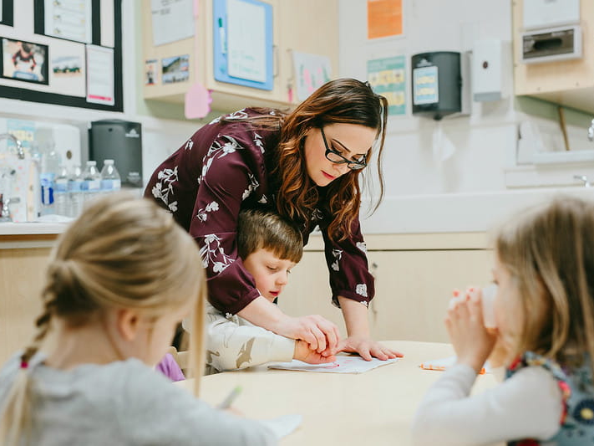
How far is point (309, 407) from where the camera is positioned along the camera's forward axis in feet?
3.07

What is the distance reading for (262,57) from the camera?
310cm

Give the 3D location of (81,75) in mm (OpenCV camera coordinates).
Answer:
(-854, -582, 2797)

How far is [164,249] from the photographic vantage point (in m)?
0.64

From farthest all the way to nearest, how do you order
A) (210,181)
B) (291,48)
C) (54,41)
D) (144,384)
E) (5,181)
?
(291,48), (54,41), (5,181), (210,181), (144,384)

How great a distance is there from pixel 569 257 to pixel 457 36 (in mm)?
2922

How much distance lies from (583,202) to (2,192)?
196 cm

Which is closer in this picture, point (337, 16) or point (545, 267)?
point (545, 267)

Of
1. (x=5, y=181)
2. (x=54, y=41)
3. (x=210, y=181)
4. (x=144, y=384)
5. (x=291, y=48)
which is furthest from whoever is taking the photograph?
(x=291, y=48)

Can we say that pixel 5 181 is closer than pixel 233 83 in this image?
Yes

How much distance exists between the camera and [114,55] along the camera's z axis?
293cm

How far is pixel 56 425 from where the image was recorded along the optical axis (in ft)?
1.93

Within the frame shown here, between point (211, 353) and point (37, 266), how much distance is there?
104cm

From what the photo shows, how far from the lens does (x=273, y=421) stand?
848 millimetres

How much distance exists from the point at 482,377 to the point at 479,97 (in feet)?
7.66

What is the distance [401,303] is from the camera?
106 inches

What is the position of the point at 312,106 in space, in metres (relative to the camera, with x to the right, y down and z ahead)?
(0.03, -0.24, 1.48)

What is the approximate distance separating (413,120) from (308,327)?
2.44 metres

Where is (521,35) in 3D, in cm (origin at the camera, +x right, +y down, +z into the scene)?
(100, -83, 314)

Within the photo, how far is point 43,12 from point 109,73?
35 cm

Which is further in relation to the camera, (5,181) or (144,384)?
(5,181)

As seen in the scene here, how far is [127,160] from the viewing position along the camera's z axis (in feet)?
9.21

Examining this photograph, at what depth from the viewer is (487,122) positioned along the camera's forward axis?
10.9 feet
